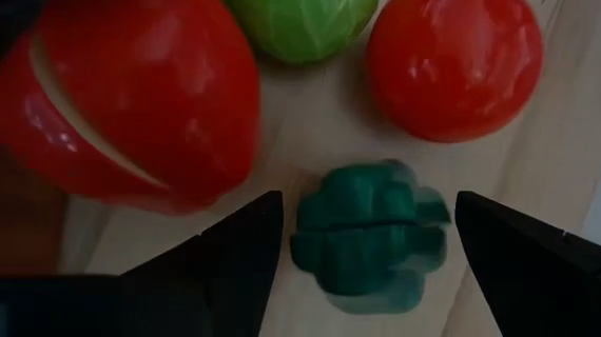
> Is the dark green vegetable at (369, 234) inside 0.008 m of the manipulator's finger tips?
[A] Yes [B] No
[B] No
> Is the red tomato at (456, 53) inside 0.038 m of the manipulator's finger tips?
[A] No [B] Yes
[A] No
